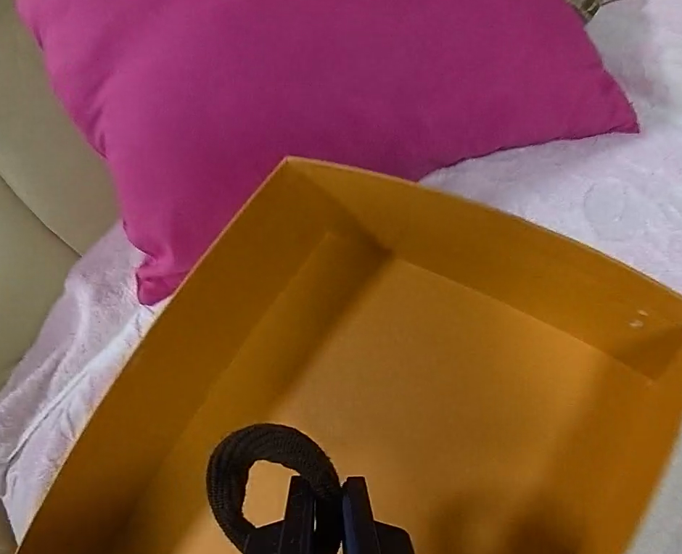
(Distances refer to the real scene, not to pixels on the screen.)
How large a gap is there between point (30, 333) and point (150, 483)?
0.600 feet

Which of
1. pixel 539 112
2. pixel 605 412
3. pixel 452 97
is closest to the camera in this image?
pixel 605 412

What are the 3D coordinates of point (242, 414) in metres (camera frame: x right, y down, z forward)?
(-0.049, 0.068, 0.212)

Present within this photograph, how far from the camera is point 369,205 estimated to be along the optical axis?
0.698ft

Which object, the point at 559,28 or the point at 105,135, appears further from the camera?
the point at 559,28

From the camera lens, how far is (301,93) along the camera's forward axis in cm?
21.8

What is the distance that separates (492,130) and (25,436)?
0.401m

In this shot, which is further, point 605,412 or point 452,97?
point 452,97

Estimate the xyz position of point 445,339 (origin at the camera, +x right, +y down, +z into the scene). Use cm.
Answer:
(5.0, 2.9, 20.6)

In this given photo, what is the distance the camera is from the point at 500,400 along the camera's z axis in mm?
181

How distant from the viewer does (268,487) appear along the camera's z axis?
18.6 cm

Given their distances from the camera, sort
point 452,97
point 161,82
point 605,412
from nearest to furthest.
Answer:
point 605,412, point 161,82, point 452,97

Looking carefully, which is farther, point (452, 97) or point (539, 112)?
point (539, 112)

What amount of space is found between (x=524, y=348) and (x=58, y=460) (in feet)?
0.979

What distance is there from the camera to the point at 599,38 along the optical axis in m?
0.340

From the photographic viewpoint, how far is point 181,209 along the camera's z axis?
23.4 centimetres

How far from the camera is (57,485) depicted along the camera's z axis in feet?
0.525

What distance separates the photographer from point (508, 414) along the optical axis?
177mm

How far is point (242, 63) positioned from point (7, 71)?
0.230m

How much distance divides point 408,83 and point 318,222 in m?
0.095

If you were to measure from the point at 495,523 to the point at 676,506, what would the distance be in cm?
8.8

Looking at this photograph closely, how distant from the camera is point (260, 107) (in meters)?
0.215

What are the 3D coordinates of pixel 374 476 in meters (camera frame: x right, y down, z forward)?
(0.015, 0.085, 0.177)
